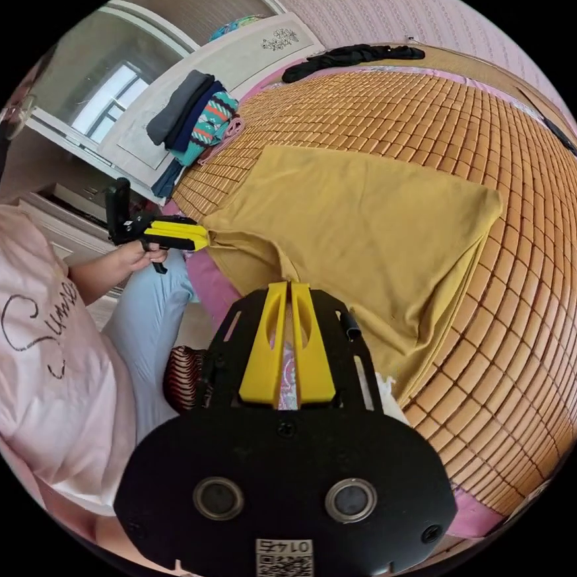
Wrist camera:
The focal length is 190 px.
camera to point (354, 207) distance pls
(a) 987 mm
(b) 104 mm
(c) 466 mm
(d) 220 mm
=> (d)
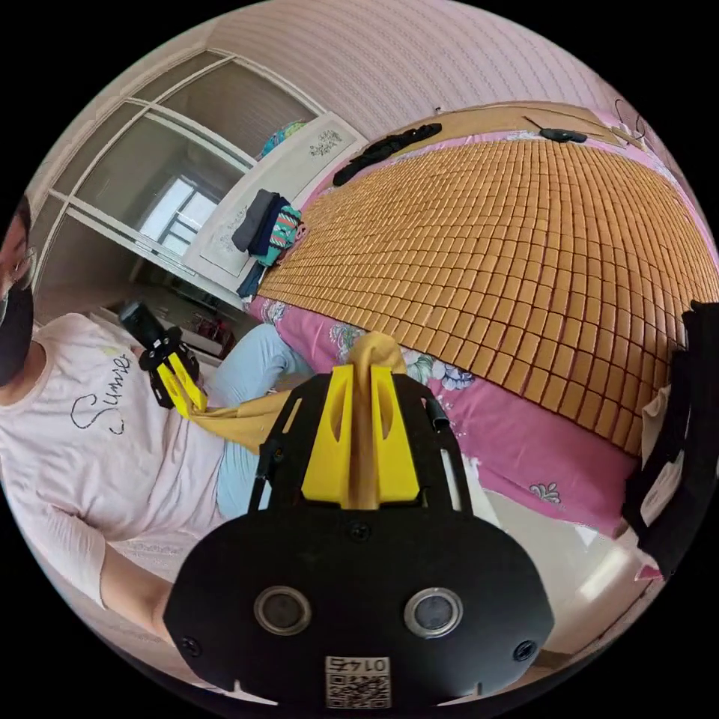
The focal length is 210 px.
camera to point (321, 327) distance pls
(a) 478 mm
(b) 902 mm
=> (a)
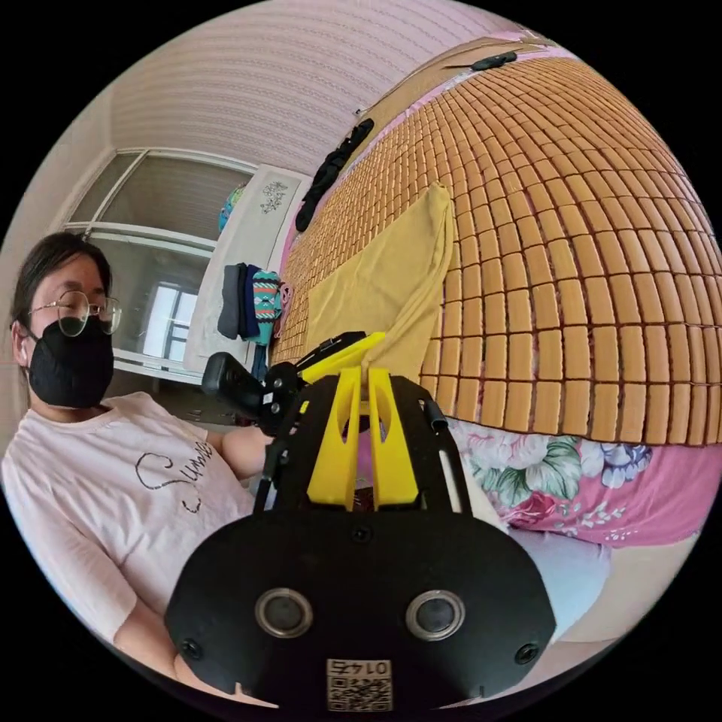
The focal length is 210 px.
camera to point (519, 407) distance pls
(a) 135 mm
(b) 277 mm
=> (a)
